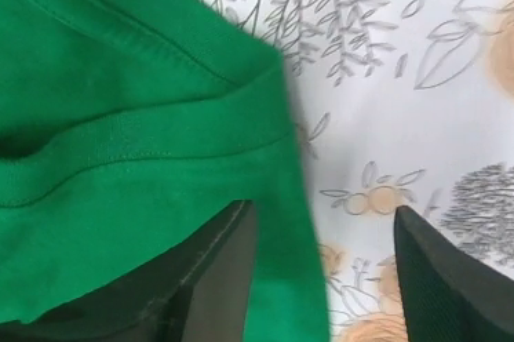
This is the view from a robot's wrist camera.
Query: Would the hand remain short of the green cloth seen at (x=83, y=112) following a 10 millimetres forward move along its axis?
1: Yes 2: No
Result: 1
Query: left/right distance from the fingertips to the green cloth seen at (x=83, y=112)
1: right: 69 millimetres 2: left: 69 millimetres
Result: 2
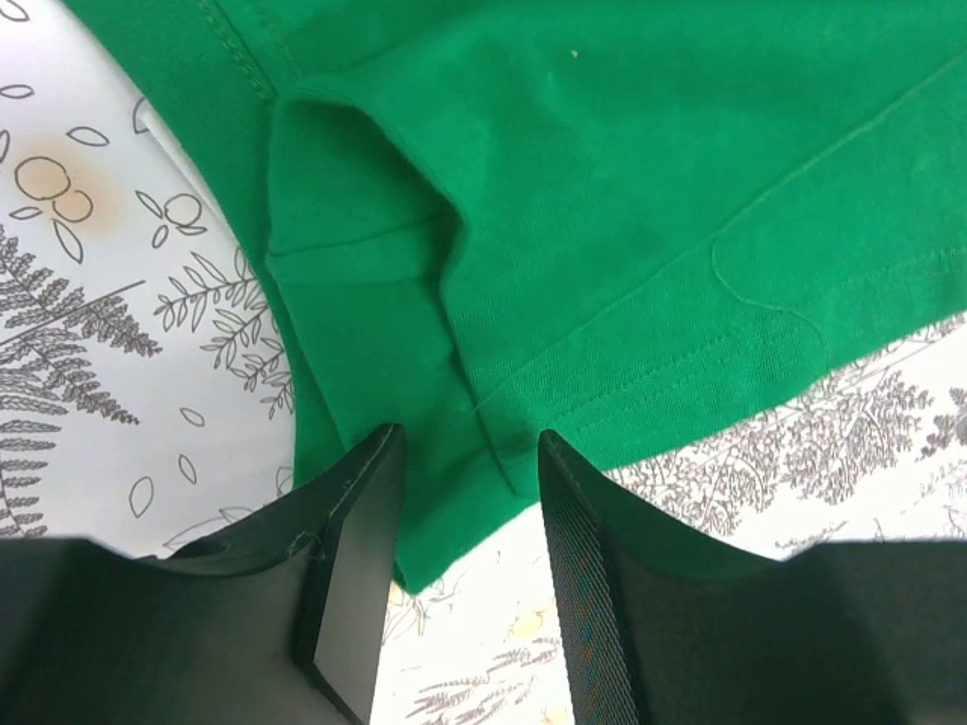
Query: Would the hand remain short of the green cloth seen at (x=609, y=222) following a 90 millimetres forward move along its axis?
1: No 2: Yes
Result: 1
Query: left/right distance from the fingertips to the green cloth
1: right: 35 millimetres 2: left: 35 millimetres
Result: 1
